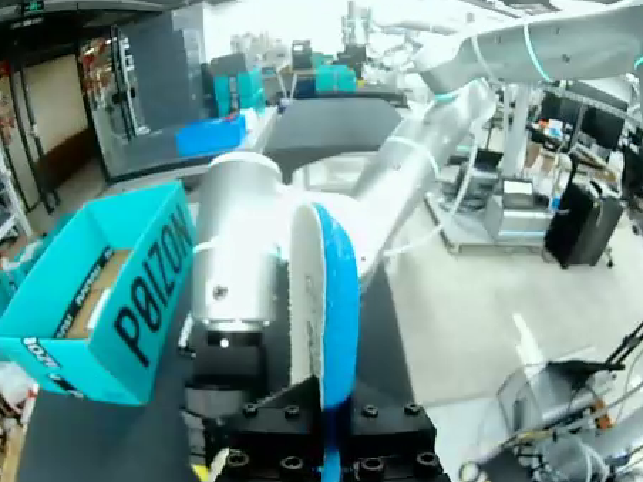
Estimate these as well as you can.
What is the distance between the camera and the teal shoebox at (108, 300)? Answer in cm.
30.2
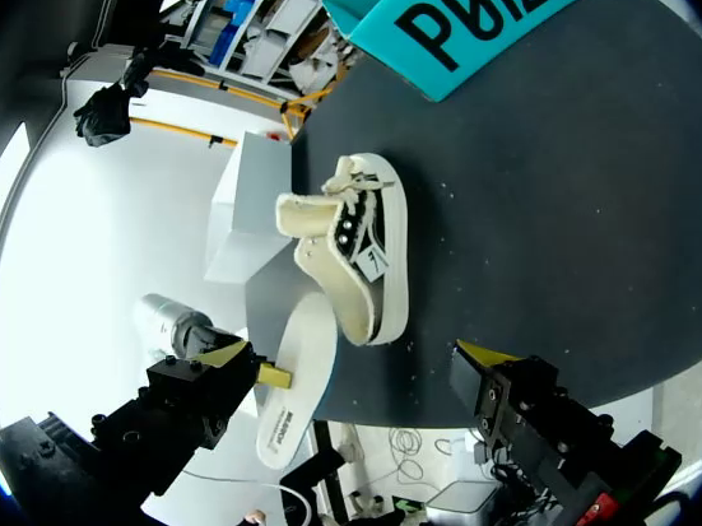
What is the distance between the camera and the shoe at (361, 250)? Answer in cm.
29.8
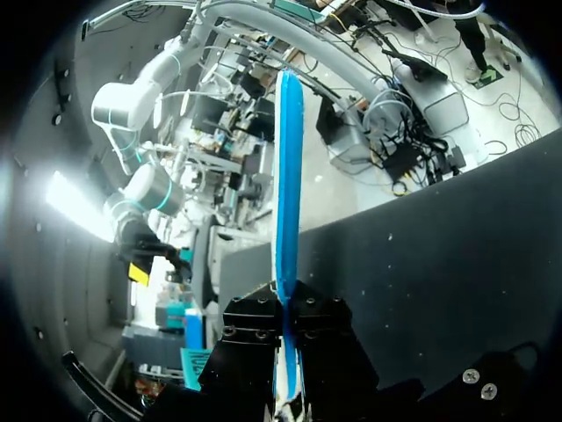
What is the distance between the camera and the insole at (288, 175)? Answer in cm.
7.2
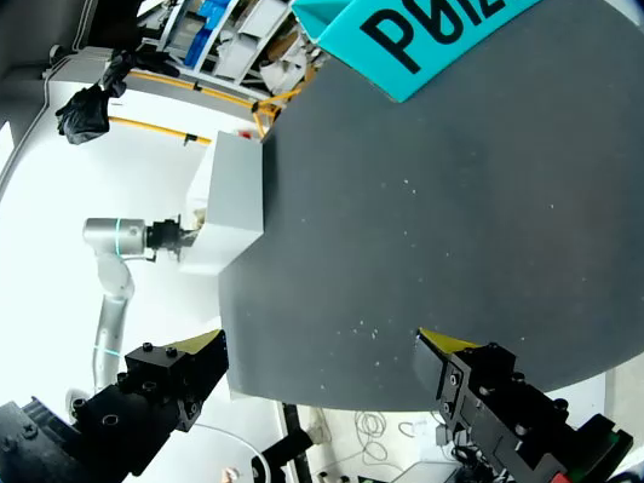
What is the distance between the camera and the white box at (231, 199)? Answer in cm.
56.7
